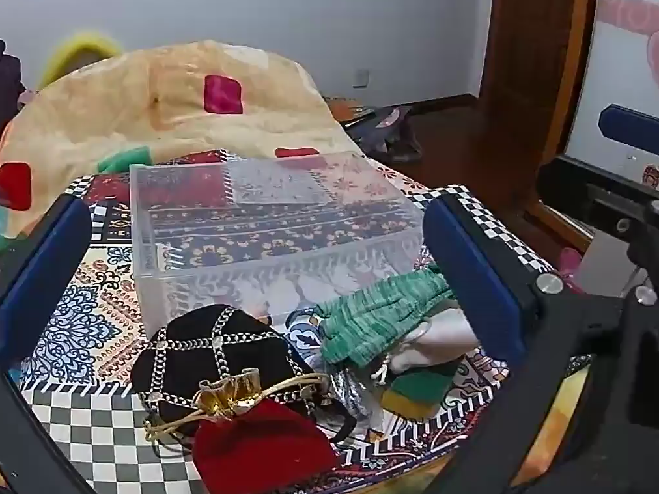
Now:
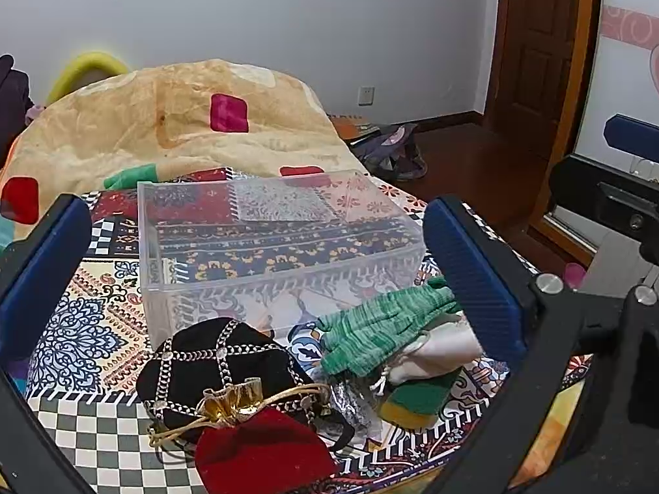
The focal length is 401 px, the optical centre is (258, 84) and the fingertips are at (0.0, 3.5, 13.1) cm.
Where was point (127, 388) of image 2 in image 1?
[122, 379]
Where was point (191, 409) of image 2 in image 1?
[187, 400]
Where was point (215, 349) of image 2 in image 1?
[210, 337]
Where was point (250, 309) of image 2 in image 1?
[246, 295]
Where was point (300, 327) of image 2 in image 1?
[298, 313]
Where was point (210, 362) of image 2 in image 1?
[206, 351]
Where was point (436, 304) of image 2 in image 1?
[438, 290]
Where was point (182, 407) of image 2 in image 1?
[178, 399]
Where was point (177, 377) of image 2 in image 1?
[172, 367]
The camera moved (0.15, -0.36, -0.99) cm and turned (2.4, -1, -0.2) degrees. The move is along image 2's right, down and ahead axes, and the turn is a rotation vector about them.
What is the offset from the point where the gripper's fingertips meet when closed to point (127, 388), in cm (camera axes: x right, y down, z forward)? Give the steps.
Same point in image 1: (122, 379)
Lens distortion: too large to triangulate
Estimated depth ≈ 22.1 cm
Right of the camera ≈ -9.7 cm
Down from the camera ≈ 22.6 cm
Offset = (right, down, depth) - fingertips = (-9.7, 22.6, 22.1) - (0.0, 3.5, 13.1) = (-9.7, 19.1, 9.0) cm
Is that point where the fingertips would close? no
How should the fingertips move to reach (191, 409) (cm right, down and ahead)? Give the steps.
Same point in image 1: (187, 400)
Lens distortion: too large to triangulate
Estimated depth ≈ 18.4 cm
Right of the camera ≈ -4.1 cm
Down from the camera ≈ 20.0 cm
Offset = (right, down, depth) - fingertips = (-4.1, 20.0, 18.4) - (0.0, 3.5, 13.1) = (-4.1, 16.5, 5.3) cm
Is that point where the fingertips would close? no
